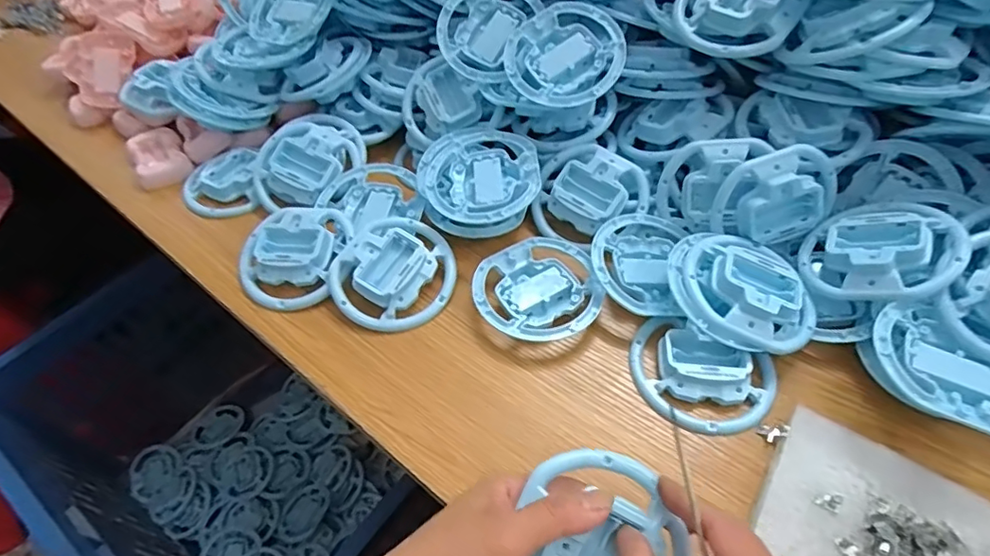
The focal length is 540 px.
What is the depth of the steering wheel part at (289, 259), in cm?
47.0
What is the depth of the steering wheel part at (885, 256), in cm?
40.3
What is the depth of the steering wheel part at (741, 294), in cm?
41.1
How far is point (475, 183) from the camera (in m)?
0.474
